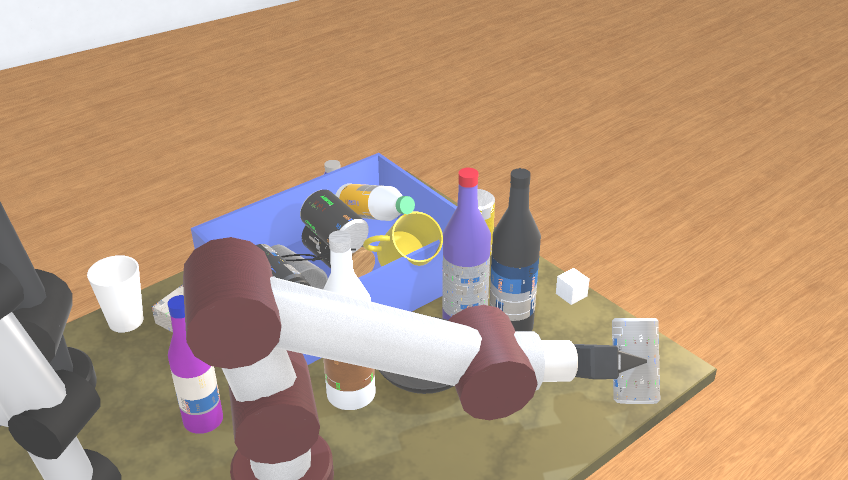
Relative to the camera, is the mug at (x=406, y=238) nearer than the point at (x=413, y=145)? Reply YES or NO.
YES
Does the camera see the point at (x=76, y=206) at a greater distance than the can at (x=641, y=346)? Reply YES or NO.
YES
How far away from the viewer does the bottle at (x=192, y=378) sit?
1.34m
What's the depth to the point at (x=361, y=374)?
1.41m
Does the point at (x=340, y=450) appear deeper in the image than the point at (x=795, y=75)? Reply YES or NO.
NO
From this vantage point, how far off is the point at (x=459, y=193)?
1.44m
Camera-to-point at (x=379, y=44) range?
4.25m
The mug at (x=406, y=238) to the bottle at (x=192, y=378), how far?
0.49m
